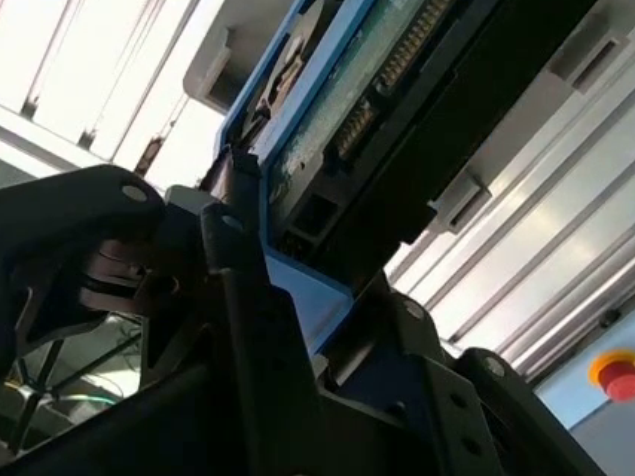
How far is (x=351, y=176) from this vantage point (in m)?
0.125

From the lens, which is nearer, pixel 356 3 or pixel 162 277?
pixel 162 277

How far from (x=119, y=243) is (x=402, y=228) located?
0.059 m

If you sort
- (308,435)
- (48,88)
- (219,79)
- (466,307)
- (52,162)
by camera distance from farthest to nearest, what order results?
(466,307)
(52,162)
(48,88)
(219,79)
(308,435)

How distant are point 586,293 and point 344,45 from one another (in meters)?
0.396

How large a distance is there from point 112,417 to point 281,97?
130mm

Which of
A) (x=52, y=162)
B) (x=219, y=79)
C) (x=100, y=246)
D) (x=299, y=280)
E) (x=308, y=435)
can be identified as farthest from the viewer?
(x=52, y=162)

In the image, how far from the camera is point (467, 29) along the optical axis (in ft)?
0.366

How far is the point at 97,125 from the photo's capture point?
371mm

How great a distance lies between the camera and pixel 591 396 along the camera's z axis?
48.3 cm

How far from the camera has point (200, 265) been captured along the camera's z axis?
0.105 meters

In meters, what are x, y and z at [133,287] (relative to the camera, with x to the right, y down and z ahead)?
(-0.034, 0.009, 0.106)

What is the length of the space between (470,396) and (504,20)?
6.6 cm

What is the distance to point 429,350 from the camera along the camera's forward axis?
0.391ft

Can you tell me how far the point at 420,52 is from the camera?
0.115m

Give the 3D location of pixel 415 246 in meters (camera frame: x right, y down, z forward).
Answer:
(0.070, 0.006, 0.438)

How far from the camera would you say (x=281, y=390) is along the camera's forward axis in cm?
7.7

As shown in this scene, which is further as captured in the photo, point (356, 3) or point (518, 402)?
point (356, 3)

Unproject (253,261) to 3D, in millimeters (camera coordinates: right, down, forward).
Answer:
(-12, 4, 106)

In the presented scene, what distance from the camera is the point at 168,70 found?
356mm

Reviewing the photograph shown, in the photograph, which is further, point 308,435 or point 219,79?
point 219,79

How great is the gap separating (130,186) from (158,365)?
0.110 ft

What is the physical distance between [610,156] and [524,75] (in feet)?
1.114
